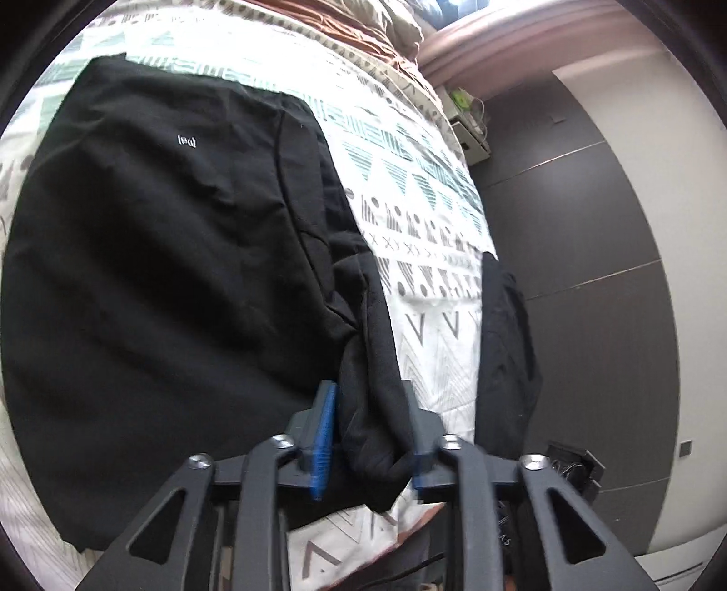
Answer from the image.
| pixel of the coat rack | Not visible |
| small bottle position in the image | Not in the image |
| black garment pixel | x=150, y=282 |
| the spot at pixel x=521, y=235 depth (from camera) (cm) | 129.8 |
